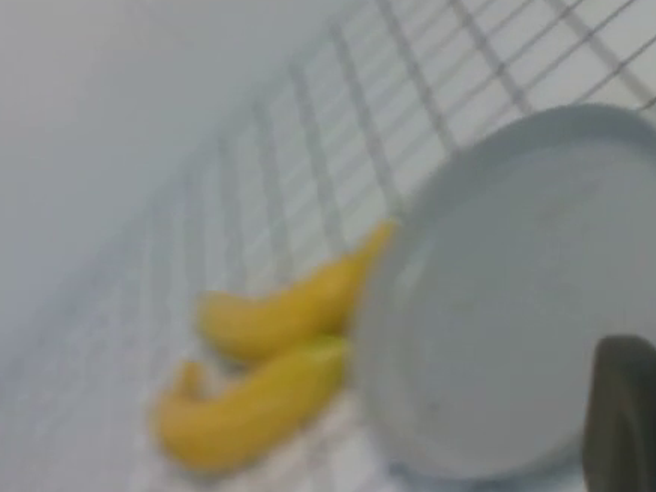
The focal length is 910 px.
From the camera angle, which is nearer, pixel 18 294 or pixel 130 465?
pixel 130 465

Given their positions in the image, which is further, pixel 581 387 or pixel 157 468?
pixel 157 468

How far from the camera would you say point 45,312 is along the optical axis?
872 mm

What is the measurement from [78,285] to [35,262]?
0.045 metres

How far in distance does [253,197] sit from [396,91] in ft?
0.494

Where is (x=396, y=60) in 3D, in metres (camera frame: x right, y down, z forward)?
(0.049, -0.133, 0.654)

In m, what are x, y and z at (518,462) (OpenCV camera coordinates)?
(0.071, 0.081, 0.343)

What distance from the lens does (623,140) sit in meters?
0.408

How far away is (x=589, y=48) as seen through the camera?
48.4cm

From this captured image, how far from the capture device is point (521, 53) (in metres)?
0.532

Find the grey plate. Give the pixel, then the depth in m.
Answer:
(528, 286), 0.409 m

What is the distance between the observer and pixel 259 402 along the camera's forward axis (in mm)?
487

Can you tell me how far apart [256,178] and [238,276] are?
0.105m

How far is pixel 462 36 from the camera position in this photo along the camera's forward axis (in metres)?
0.599

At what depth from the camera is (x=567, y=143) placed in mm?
437

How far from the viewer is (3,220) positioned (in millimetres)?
809

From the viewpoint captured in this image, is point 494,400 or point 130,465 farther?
point 130,465

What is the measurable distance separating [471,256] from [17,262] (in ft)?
1.723

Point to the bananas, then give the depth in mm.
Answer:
[250,406], 490 mm
